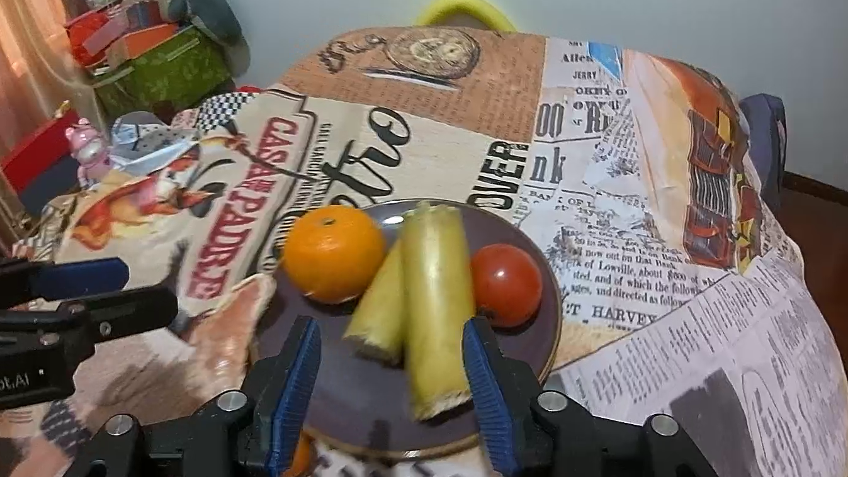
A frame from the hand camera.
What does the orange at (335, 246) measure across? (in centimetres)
6 cm

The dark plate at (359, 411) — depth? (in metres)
0.20 m

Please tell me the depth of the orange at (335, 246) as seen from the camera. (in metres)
0.23 m

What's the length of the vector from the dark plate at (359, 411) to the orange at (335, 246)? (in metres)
0.10 m

